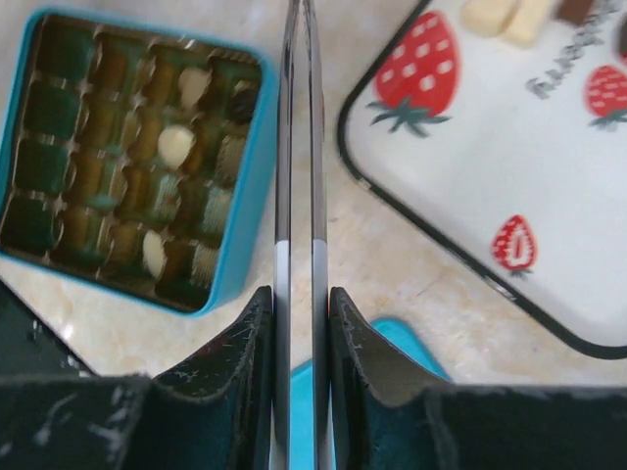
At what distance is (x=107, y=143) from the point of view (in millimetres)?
320

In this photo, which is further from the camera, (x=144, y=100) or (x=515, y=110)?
(x=144, y=100)

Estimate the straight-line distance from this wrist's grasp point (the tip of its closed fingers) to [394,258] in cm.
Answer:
17.8

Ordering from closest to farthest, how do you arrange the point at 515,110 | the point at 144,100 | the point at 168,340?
the point at 515,110 < the point at 144,100 < the point at 168,340

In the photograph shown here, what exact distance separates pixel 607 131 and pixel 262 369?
31.0 cm

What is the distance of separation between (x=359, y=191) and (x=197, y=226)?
0.124m

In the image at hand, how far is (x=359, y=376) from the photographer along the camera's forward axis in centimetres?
7.3

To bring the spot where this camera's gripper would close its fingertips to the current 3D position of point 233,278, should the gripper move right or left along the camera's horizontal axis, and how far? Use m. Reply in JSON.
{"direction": "left", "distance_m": 0.054}

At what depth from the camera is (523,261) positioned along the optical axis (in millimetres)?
298

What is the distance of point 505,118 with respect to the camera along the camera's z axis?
29.8 centimetres

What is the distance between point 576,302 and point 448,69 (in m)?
0.188

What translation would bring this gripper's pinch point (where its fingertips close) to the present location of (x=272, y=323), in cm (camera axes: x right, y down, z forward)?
(-0.8, 0.1, -4.1)

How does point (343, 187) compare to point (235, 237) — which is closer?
point (235, 237)

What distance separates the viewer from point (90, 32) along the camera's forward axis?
11.61 inches

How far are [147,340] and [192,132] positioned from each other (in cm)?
17.3

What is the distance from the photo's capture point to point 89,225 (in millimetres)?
320

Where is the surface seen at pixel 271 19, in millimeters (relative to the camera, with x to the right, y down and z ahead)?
(-32, -166, 325)

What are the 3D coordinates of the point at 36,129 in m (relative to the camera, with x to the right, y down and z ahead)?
(-0.201, -0.077, 0.307)

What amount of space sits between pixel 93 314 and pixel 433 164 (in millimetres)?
301

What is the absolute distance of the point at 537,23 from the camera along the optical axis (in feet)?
0.932

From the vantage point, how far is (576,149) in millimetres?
291

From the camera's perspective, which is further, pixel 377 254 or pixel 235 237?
pixel 377 254

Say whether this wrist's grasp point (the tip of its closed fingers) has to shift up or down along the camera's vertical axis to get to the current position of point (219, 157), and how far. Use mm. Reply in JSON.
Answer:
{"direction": "up", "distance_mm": 79}

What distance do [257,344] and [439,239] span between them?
0.226m

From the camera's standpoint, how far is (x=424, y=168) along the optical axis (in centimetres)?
30.7

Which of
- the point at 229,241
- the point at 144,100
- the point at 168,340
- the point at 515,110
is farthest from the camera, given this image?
the point at 168,340

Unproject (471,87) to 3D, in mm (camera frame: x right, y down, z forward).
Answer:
(113, -105, 300)
